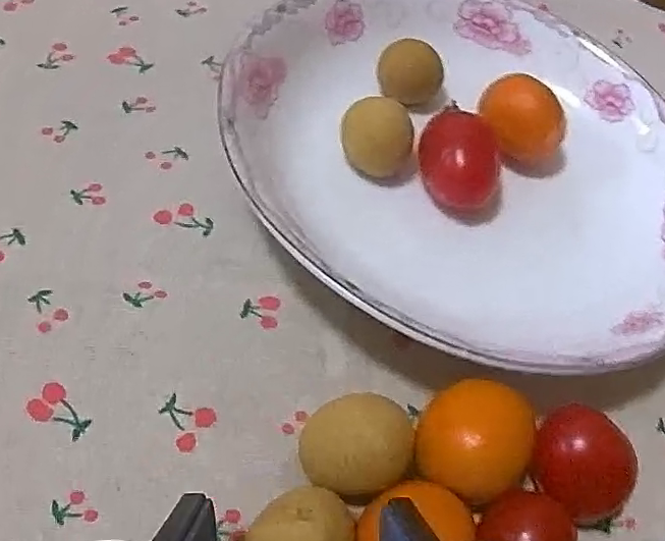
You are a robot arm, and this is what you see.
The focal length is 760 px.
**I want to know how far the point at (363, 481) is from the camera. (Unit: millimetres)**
193 mm.

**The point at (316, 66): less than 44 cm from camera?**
Yes.

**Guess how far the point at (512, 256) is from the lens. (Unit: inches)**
10.5 in.

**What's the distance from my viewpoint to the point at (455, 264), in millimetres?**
258 mm.

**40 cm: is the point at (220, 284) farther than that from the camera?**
No.

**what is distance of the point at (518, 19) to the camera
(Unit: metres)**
0.317 m.

